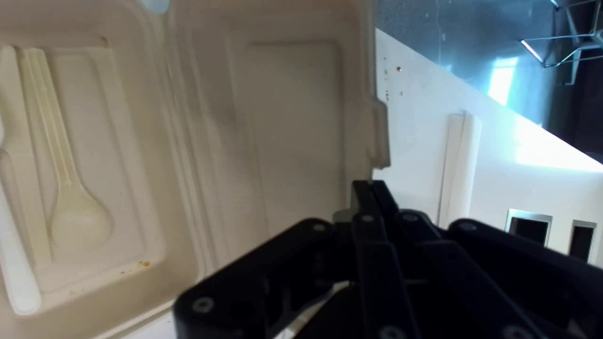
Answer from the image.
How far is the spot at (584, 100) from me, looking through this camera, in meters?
2.625 m

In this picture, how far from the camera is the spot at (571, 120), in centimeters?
272.6 cm

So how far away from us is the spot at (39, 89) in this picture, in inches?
7.3 in

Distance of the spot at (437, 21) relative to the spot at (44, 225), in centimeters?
194.6 cm

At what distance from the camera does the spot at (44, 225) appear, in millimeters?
197 mm

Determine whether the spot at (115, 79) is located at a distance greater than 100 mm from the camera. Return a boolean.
True

